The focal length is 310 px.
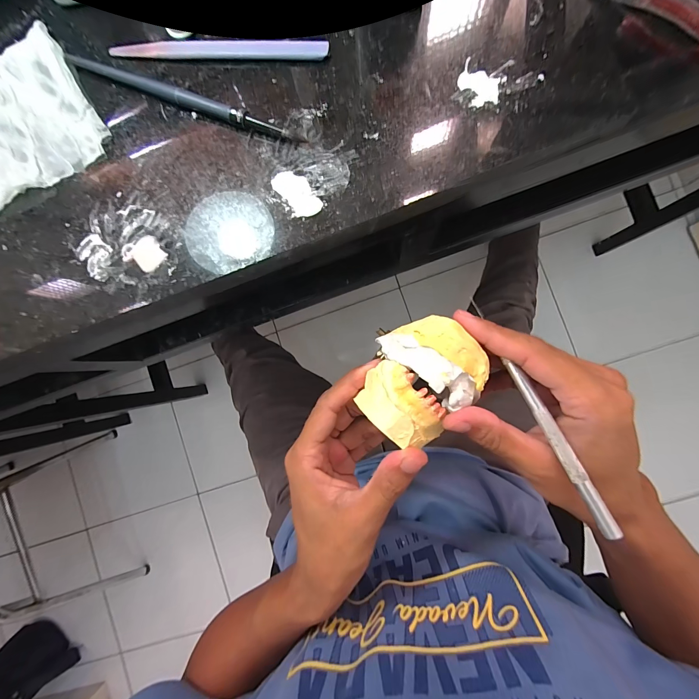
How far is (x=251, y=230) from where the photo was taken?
0.607 ft

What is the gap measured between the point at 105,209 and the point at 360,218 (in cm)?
16.1

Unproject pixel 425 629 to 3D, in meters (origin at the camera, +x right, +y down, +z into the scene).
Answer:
(0.052, 0.192, 0.211)

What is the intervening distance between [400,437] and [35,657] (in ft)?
4.94

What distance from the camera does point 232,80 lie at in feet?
0.62

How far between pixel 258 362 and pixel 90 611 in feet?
3.59

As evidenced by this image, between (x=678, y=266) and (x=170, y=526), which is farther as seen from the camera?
(x=170, y=526)

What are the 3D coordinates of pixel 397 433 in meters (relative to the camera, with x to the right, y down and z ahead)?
(0.026, 0.046, 0.169)

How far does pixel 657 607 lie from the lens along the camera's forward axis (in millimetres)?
217

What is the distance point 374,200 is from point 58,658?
1.57 metres

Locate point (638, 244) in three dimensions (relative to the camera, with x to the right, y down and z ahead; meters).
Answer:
(0.871, -0.316, 0.930)

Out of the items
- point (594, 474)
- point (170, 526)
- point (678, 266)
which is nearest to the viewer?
point (594, 474)

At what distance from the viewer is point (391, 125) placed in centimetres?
17.8

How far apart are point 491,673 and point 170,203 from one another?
339mm

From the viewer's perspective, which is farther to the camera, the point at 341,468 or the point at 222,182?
the point at 341,468

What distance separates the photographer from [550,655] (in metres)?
0.18

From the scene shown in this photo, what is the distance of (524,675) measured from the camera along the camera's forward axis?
0.17 metres

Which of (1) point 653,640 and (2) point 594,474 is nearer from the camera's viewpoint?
(2) point 594,474

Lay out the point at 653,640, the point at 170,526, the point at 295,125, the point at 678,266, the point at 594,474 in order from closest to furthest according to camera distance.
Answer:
the point at 594,474
the point at 295,125
the point at 653,640
the point at 678,266
the point at 170,526

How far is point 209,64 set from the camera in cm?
19.1

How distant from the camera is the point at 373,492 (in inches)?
6.96

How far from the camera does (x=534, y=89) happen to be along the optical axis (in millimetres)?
171
